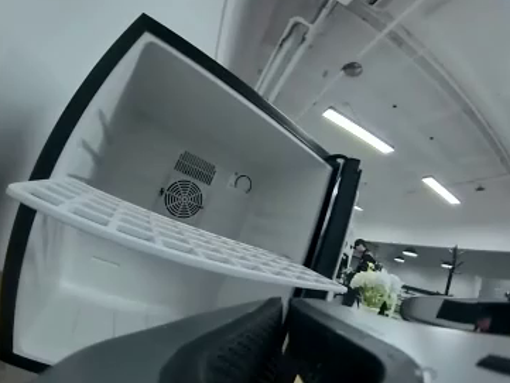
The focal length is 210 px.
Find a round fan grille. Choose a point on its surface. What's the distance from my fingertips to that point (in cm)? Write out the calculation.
Where the fingertips would meet: at (298, 292), depth ≈ 11.0 cm
Round fan grille: at (182, 201), depth ≈ 35.6 cm
Ahead = object depth - fingertip depth = 35.6 - 11.0 = 24.6 cm
Right of the fingertips ≈ -18.6 cm
Down from the fingertips ≈ -4.1 cm
Straight-line distance = √(ahead² + right² + down²) = √(24.6² + (-18.6)² + (-4.1)²) = 31.1 cm
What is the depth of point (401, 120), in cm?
291.1
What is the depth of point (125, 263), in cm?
29.3
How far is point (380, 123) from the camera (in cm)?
314.5
